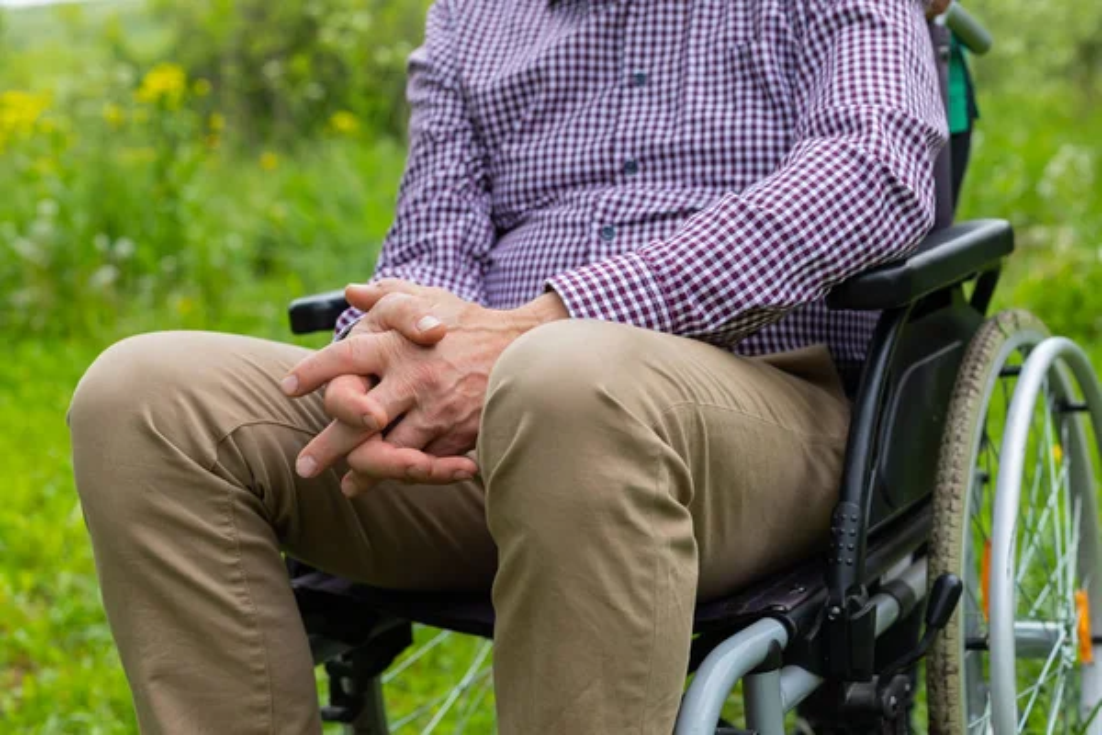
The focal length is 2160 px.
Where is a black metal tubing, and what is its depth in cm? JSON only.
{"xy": [860, 462], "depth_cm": 164.2}
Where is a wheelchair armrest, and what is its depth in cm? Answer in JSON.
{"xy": [928, 267], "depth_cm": 166.6}
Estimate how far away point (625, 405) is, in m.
1.476
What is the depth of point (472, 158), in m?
2.079
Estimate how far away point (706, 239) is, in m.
1.665
